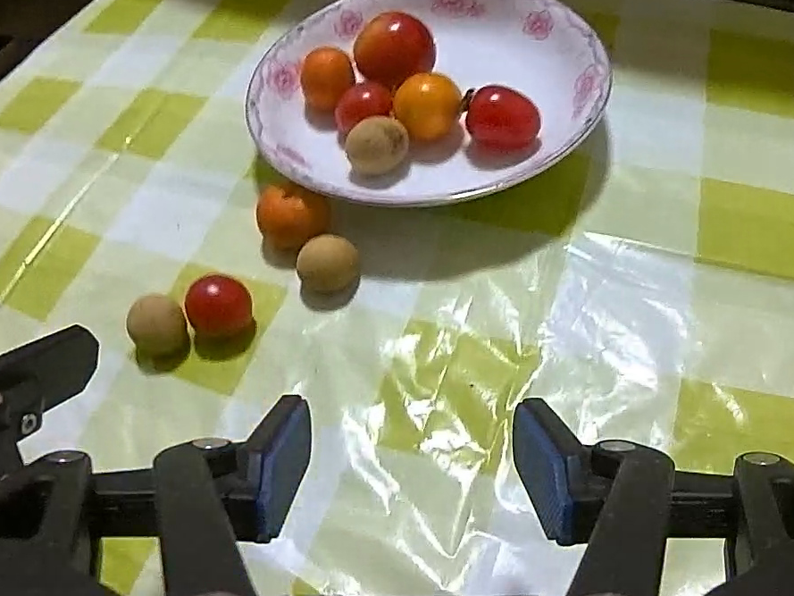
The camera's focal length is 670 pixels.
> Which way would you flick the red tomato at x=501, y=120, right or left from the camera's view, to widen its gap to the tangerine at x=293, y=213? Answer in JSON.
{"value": "right"}
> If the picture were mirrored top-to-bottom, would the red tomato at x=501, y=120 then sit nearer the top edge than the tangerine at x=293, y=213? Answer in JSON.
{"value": "no"}
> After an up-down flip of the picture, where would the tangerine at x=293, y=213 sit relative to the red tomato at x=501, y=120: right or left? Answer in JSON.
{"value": "left"}
